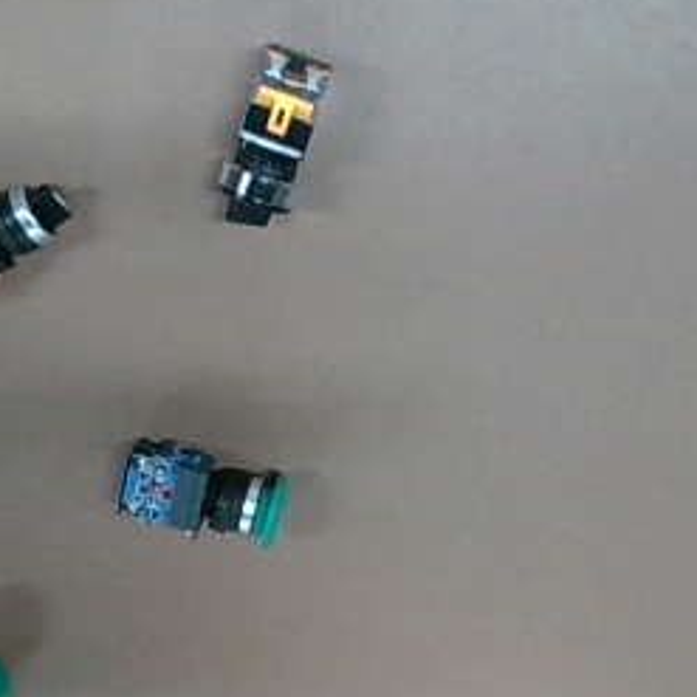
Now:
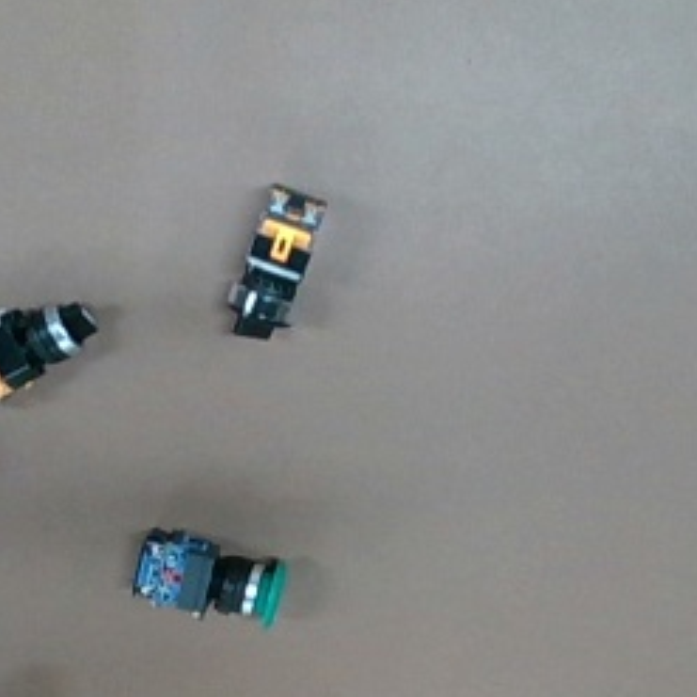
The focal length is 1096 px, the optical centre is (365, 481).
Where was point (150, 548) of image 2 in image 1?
[137, 461]
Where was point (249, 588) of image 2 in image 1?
[247, 504]
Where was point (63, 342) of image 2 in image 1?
[32, 231]
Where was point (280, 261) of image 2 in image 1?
[278, 135]
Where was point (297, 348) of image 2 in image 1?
[298, 235]
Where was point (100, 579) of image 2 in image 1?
[83, 494]
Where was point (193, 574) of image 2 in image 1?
[184, 490]
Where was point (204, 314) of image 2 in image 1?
[192, 196]
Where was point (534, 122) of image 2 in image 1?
out of view
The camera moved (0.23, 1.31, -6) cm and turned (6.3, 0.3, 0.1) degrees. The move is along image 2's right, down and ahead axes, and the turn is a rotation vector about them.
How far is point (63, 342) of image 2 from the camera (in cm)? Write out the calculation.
In image 1: (32, 231)
Lens distortion: small
Without the rotation = (32, 231) rotated by (-6.3, -0.3, -0.1) degrees = (32, 355)
Shift in x = 32 - 63 = -31 px
Pixels from centre = 32 - 365 = -333 px
Depth = (focal length * move right - pixels from centre * move ahead) / shift = (1096 * 0.23 - (-333) * (-6)) / (-31) = (252.08 - 1998) / (-31) = -1745.92 / (-31) = 56.3 cm
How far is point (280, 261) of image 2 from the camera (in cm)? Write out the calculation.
In image 1: (278, 135)
Lens distortion: small
Without the rotation = (278, 135) rotated by (-6.3, -0.3, -0.1) degrees = (274, 264)
Shift in x = 274 - 280 = -6 px, too small to triangulate
Depth by eye ~ 53.5 cm
